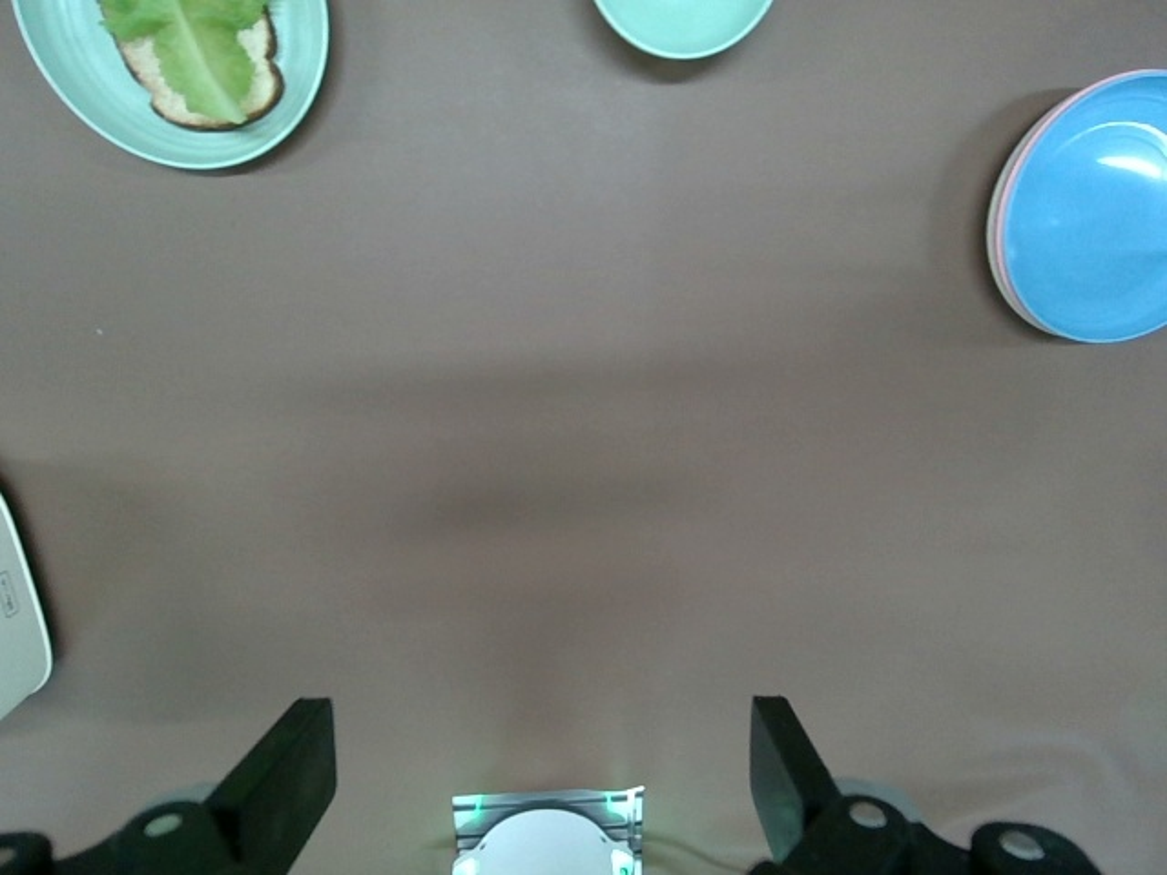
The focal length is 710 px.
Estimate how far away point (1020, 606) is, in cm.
68.4
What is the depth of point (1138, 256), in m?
0.577
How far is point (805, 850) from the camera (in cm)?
9.6
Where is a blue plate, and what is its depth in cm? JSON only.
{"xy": [1080, 217], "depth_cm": 56.5}
